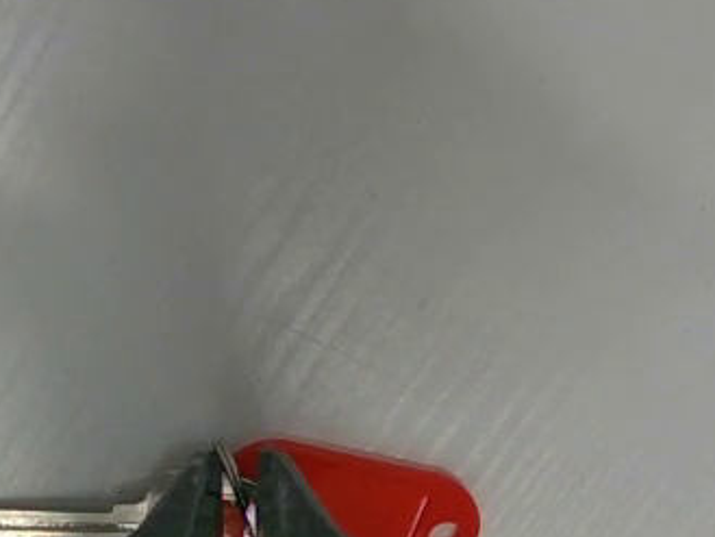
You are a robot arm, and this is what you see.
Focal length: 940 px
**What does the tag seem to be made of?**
The tag seems to be made of plastic.

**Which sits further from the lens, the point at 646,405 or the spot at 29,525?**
The point at 646,405

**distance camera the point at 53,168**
~0.137 meters

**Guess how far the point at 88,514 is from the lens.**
~0.150 meters

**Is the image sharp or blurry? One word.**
Blurry

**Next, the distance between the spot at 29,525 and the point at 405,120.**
~0.090 meters

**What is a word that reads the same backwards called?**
A palindrome

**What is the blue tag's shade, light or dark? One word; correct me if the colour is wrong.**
Red

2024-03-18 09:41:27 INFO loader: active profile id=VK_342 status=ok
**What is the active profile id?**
The active profile id is VK_342.

